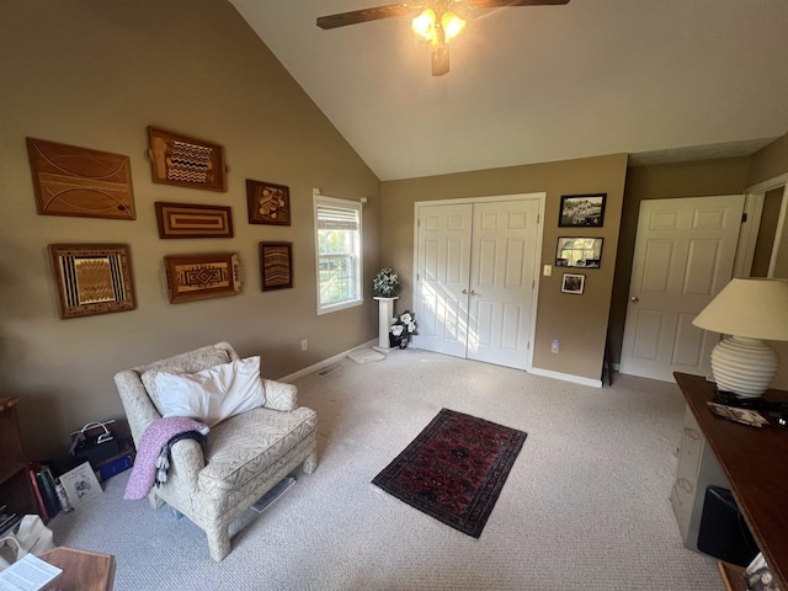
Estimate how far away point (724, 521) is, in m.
1.450
